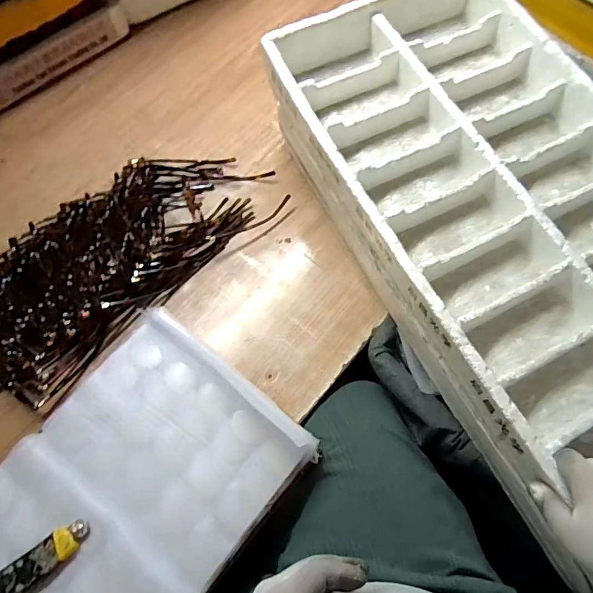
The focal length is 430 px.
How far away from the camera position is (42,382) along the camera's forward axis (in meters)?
0.61

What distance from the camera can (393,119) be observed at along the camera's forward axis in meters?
0.63

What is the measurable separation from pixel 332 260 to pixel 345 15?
35.9 cm

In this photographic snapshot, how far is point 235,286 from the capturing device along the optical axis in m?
0.68

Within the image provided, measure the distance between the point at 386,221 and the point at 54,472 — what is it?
0.49 m

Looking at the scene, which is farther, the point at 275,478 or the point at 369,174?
the point at 369,174

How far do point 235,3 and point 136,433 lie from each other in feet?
2.98

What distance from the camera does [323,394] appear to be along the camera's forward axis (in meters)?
0.59

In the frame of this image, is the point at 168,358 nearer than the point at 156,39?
Yes

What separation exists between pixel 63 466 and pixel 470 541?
491 mm

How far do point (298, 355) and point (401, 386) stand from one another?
153mm

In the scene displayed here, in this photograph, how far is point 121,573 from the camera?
1.520 ft

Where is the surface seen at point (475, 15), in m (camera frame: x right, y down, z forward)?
(0.303, -0.460, 0.732)

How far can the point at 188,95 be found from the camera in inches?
34.86

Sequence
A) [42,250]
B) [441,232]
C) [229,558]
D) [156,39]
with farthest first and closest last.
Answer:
[156,39], [42,250], [441,232], [229,558]

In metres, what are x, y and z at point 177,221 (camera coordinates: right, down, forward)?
(-0.187, -0.117, 0.752)

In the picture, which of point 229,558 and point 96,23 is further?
point 96,23

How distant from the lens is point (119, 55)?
0.94 m

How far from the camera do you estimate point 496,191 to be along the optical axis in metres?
0.56

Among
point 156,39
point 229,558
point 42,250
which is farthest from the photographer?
point 156,39

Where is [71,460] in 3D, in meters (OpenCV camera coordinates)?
(-0.259, 0.195, 0.525)

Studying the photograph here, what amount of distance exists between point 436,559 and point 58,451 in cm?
45.5

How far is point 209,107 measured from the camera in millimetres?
866
